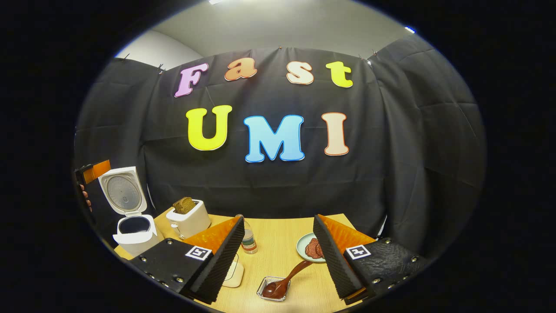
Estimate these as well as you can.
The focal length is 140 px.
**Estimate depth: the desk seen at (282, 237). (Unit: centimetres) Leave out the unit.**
54.4

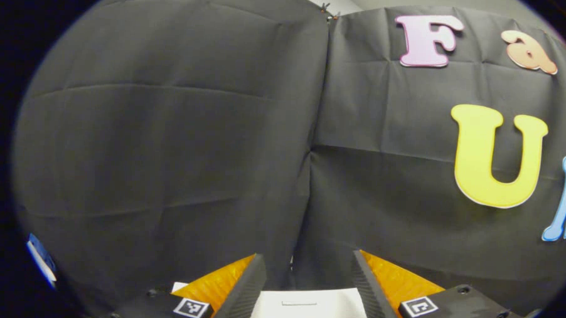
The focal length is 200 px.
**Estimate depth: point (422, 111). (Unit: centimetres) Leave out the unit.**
52.2

